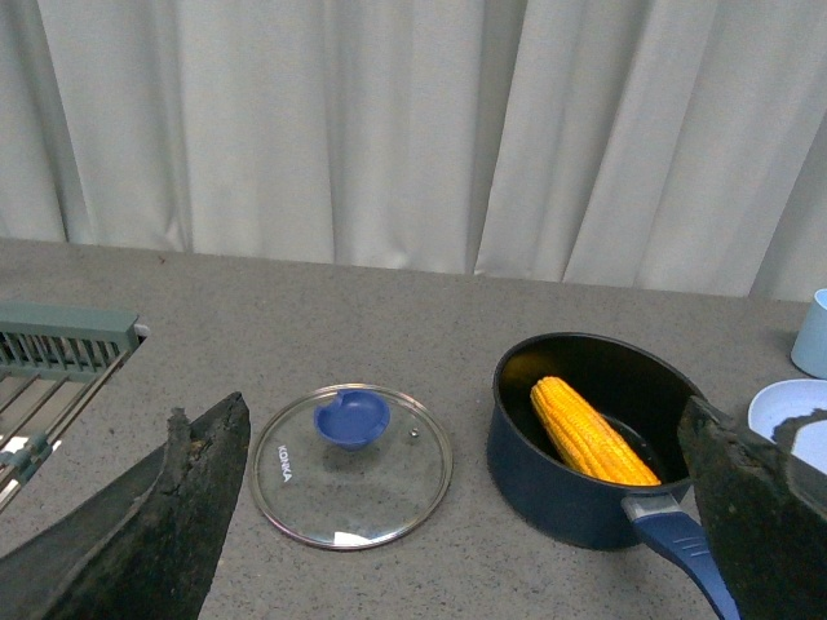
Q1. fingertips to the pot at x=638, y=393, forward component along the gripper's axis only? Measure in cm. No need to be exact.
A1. Around 29 centimetres

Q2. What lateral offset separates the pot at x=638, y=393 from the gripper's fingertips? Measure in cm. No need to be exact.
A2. Right: 19 centimetres

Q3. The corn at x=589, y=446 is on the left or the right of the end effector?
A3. Right

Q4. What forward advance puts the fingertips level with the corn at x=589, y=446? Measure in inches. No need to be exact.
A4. Around 8 inches

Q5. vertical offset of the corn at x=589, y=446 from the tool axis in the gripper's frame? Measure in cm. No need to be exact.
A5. Down: 21 centimetres

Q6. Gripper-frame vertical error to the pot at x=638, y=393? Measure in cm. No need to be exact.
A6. Down: 22 centimetres

